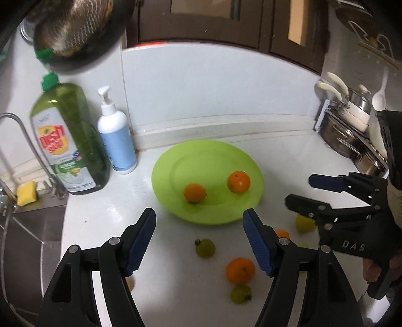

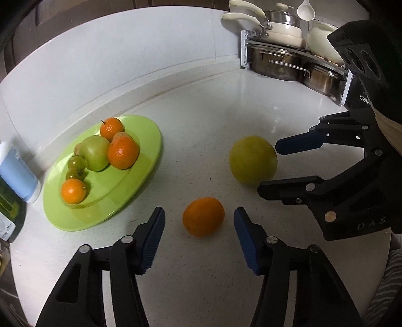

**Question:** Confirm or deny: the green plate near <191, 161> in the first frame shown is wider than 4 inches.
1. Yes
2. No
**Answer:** 1. Yes

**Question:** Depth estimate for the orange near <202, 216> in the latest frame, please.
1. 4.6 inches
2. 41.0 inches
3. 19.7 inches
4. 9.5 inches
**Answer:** 1. 4.6 inches

